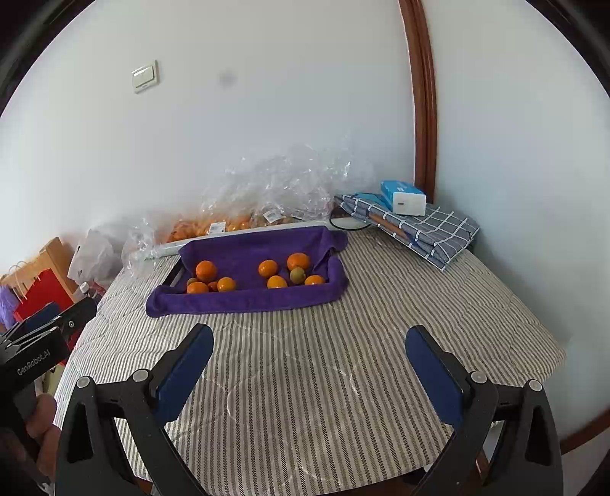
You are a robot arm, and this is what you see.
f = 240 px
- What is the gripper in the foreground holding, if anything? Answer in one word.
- Nothing
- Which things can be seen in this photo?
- There is a striped tablecloth on a table, a purple cloth with orange fruits on it, clear plastic bags, a checked cloth, a blue and white box, a wall switch and black gripper jaws.
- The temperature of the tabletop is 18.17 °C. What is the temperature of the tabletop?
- 18.17 °C
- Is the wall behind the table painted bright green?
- No, the wall is a plain whitish colour.
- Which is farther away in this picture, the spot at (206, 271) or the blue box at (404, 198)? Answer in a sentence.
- It's the blue box.
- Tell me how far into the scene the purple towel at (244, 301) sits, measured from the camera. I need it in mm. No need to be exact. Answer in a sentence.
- The purple towel at (244, 301) sits about 359 millimetres away.
